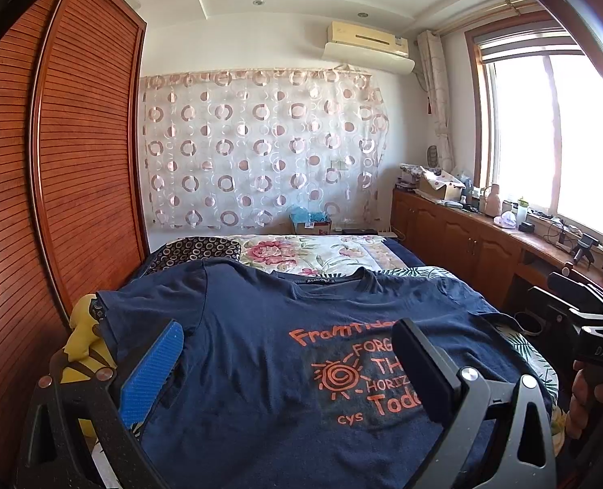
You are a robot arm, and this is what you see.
(1) Of the spot at pixel column 306, row 206 and the spot at pixel column 235, row 326, which one is farther from the camera?
Solution: the spot at pixel column 306, row 206
(2) Of the spot at pixel column 147, row 308 and the spot at pixel column 251, row 204, which one is farther from the camera?
Solution: the spot at pixel column 251, row 204
(3) Of the spot at pixel column 326, row 68 and the spot at pixel column 366, row 329, which one is farther from the camera?
Solution: the spot at pixel column 326, row 68
(4) please estimate depth for the spot at pixel column 258, row 312
(in inches)
Solution: 14.5 inches
(5) Now find how far the spot at pixel column 235, row 326 is from the spot at pixel column 251, row 204. (in inches)
Solution: 73.2 inches
